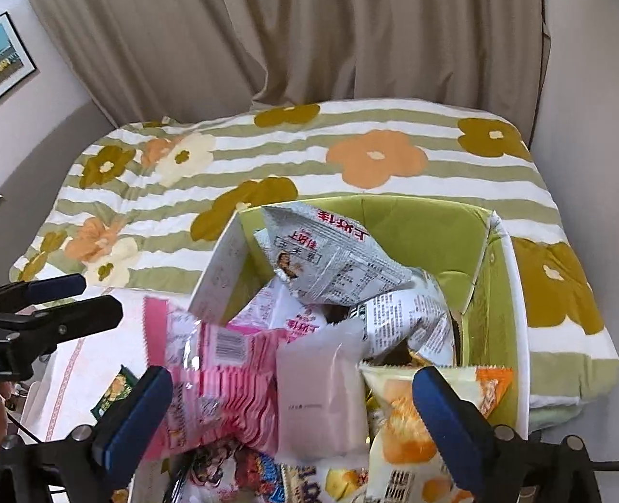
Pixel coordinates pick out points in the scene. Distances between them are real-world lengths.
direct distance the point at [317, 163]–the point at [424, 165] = 29.0 cm
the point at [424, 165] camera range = 70.4 cm
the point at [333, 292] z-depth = 22.1 cm
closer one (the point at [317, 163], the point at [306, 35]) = the point at [317, 163]
